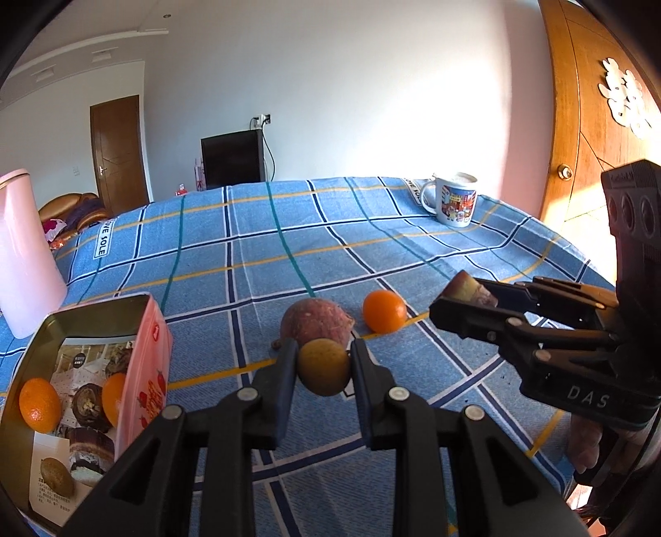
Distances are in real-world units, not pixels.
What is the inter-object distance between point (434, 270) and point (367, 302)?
5.20 inches

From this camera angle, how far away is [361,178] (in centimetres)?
48.3

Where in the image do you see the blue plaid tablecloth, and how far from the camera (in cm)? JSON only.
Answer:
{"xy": [289, 231], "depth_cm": 37.7}

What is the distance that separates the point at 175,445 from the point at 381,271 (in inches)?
10.59

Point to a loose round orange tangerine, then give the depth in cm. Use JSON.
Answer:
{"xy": [384, 311], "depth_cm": 19.3}

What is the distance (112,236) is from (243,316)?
31.8 cm

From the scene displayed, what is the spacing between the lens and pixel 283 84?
1.248m

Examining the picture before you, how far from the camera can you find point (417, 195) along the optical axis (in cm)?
49.6

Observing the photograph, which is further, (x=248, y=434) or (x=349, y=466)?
(x=349, y=466)

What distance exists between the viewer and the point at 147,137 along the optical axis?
2790mm

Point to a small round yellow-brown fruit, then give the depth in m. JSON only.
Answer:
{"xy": [324, 367], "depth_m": 0.105}

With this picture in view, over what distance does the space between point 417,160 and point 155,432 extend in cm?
130.8

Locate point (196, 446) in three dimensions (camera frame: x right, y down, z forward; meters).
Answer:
(-0.041, 0.053, 0.062)

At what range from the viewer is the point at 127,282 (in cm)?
26.2

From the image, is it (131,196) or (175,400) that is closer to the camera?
(175,400)

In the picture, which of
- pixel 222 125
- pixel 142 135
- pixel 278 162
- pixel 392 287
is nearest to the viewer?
pixel 392 287

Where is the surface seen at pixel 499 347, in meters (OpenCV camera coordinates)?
(0.083, 0.030, 0.096)

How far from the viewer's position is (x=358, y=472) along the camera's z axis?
10.9cm

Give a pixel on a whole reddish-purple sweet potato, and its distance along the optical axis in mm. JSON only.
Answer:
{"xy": [315, 324], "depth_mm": 154}

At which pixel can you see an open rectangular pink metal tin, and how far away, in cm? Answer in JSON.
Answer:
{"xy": [145, 359], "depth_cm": 12.8}

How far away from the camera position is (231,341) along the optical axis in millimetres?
192

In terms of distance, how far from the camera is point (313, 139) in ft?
4.414
